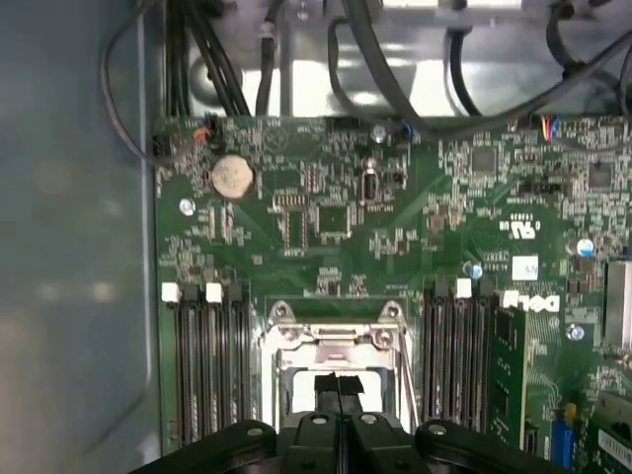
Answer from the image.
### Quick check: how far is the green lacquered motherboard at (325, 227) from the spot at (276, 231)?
2.4cm

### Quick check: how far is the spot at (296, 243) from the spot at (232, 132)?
6.3cm

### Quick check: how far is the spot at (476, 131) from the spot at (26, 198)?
18.1cm

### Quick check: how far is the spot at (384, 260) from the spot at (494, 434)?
10.1cm

